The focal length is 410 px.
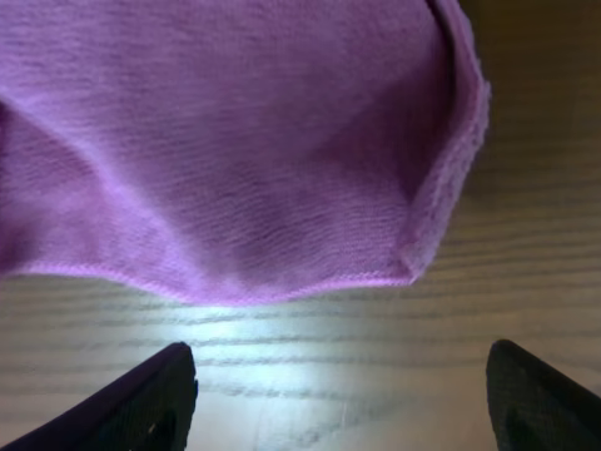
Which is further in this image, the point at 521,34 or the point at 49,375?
the point at 49,375

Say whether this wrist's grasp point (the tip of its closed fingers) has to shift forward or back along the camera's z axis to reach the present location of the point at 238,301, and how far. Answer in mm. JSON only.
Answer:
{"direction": "forward", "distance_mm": 47}

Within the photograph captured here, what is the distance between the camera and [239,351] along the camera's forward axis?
14.9 cm

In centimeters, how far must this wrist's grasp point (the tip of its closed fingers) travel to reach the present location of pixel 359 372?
5.8

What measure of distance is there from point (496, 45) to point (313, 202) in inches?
2.90

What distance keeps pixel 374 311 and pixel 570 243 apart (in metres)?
0.071

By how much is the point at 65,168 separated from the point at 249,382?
0.096 metres

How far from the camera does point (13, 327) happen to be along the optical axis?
15.3 cm

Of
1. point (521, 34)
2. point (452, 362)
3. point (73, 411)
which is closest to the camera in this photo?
point (73, 411)

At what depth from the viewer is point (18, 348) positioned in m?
0.155

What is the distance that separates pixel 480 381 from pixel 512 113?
0.315 feet

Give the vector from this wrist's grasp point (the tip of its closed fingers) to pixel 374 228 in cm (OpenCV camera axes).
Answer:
(1.6, -3.3, 3.5)

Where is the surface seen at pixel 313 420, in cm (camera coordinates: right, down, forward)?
(0.5, 7.4, 15.4)

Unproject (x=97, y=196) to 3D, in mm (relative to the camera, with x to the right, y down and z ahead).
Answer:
(-65, -9, 136)

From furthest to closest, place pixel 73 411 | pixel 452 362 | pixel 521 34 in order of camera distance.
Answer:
1. pixel 452 362
2. pixel 521 34
3. pixel 73 411

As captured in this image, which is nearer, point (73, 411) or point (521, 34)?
point (73, 411)

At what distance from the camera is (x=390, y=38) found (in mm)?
117

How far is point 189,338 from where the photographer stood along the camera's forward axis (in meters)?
0.149

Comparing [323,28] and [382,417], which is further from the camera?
[382,417]

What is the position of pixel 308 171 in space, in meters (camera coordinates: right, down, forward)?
(0.003, -0.017, 0.130)

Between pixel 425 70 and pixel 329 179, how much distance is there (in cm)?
4.4

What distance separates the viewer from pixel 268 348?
14.8 centimetres

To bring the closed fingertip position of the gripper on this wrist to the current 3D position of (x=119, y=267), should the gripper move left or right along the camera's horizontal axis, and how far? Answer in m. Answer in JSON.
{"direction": "left", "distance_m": 0.068}

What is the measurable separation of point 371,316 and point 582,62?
106 millimetres

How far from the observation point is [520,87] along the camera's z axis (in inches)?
4.73

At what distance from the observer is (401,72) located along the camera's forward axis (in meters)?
0.121

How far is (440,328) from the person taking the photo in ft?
0.463
